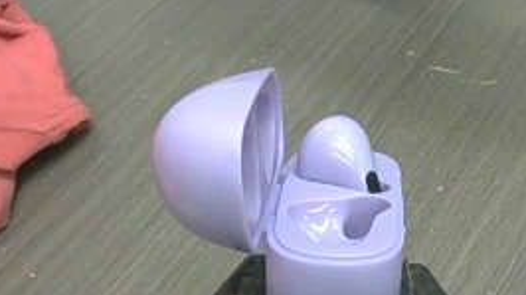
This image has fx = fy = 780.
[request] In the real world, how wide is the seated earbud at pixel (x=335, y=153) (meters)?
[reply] 0.012 meters
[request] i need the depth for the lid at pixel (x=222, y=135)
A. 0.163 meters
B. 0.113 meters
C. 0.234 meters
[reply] B. 0.113 meters
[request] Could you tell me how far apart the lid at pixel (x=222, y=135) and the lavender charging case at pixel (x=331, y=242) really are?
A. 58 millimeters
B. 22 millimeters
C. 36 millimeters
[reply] B. 22 millimeters
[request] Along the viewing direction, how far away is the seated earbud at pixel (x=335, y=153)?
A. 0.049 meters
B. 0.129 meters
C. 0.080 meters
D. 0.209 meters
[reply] B. 0.129 meters
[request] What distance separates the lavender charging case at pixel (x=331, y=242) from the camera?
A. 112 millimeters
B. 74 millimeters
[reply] A. 112 millimeters
